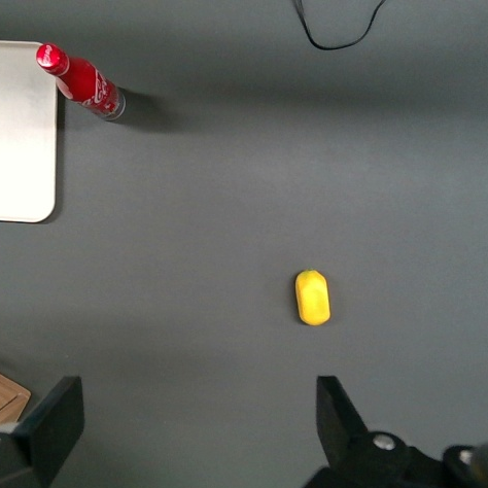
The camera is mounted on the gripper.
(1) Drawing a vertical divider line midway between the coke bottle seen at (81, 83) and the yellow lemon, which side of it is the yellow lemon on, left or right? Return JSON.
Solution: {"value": "right"}
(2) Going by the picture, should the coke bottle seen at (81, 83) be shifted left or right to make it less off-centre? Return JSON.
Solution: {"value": "right"}
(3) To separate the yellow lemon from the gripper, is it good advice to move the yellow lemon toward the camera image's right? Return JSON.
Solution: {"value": "yes"}
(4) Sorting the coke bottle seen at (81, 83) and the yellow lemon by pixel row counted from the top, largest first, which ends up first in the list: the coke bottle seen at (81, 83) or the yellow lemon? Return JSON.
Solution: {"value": "the yellow lemon"}
